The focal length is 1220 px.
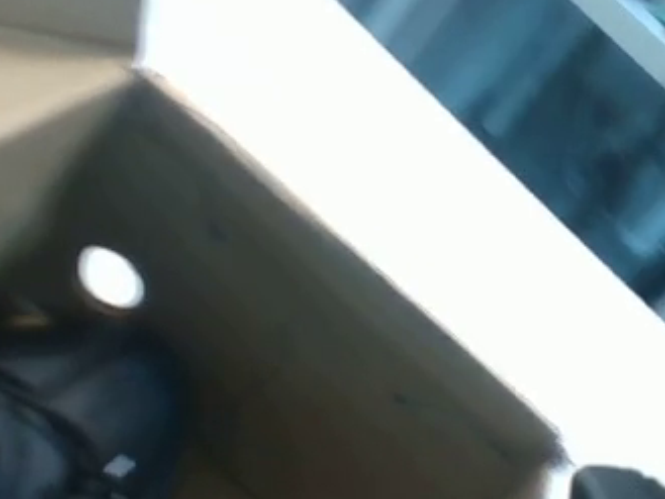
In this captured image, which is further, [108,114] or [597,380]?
[597,380]

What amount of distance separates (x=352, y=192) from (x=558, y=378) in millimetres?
163

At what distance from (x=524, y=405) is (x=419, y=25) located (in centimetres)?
106.1

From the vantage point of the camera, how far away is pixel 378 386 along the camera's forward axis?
46.8cm

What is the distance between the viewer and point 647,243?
7.316ft

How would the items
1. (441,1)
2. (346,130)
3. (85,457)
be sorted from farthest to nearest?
1. (441,1)
2. (346,130)
3. (85,457)

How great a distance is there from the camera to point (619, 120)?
1.982 meters

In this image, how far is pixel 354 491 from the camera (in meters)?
0.496

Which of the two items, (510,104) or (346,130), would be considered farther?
(510,104)

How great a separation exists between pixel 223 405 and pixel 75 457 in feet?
0.382

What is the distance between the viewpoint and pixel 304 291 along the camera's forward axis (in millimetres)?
465

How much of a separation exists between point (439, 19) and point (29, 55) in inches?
40.48

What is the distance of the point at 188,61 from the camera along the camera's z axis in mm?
727

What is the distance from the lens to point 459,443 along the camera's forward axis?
0.462m

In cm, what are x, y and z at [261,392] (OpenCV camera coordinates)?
(-2.9, 5.9, 49.7)

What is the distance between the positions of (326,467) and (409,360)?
0.233ft

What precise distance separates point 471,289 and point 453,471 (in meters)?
0.268

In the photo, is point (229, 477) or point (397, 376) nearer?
point (397, 376)

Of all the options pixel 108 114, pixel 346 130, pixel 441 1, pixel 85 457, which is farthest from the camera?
pixel 441 1

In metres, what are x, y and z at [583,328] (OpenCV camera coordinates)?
(0.157, 0.050, 0.768)

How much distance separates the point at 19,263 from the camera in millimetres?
501

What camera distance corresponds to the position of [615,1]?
4.139ft

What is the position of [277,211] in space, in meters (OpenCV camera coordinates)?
(-0.020, -0.014, 0.455)
